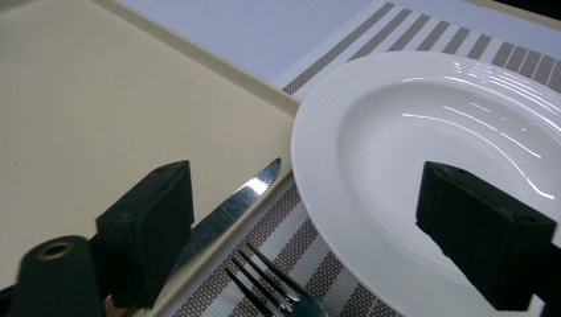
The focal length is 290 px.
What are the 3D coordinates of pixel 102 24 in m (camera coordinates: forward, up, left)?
(0.310, 0.146, 0.193)

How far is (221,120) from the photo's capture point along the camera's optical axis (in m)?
0.23

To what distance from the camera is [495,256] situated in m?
0.07

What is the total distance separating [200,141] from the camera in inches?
8.46

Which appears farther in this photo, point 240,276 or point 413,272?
point 240,276

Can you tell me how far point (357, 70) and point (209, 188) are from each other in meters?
0.14

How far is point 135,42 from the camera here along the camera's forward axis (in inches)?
11.43

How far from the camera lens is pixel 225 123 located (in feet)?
0.74

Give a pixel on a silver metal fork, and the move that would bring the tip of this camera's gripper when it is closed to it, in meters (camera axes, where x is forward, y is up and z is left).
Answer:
(275, 289), offset (0.043, -0.065, 0.011)

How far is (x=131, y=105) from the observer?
0.780ft

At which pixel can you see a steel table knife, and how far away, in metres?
[233, 210], 0.177 metres

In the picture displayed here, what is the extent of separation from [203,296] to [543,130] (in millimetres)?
246

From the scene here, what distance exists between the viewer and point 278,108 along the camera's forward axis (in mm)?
235

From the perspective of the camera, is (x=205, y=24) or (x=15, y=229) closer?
(x=15, y=229)

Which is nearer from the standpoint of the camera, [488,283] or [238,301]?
[488,283]

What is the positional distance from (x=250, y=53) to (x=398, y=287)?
24.3cm

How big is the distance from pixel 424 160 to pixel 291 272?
0.12 m

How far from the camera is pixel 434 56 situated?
234 millimetres

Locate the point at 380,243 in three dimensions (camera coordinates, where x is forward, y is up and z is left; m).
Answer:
(0.148, -0.044, -0.052)
